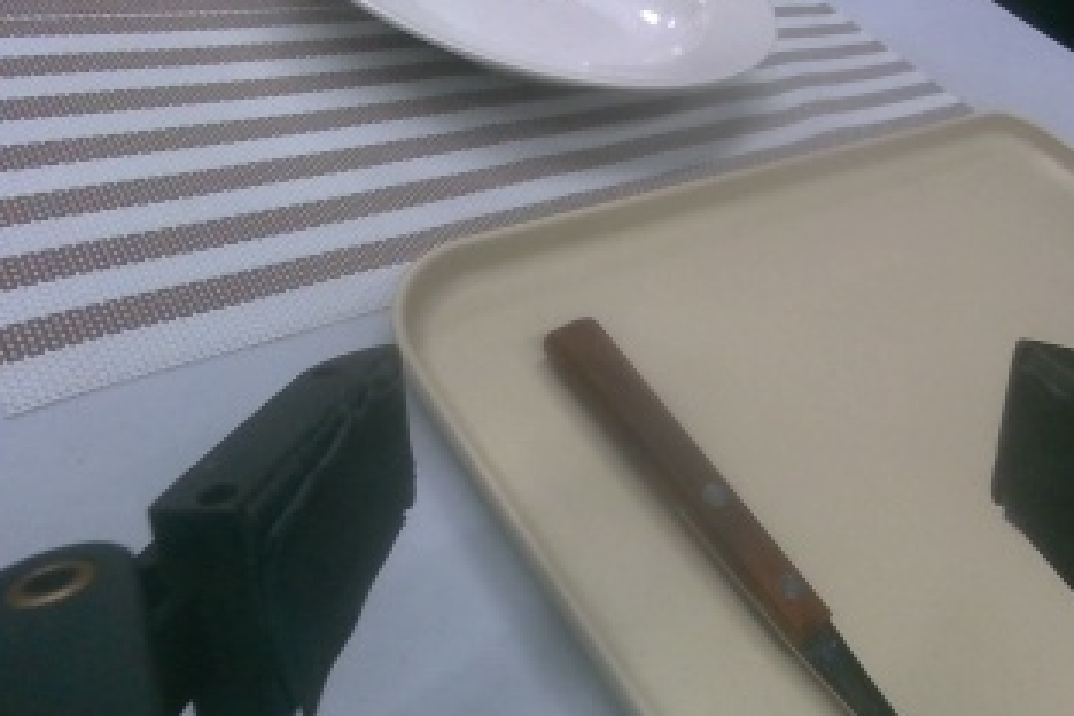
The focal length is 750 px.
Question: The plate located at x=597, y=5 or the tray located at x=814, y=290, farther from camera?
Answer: the plate

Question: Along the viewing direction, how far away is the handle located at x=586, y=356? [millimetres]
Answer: That's 201 millimetres.

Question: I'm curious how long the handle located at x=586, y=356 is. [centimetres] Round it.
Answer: Roughly 10 centimetres at its longest.

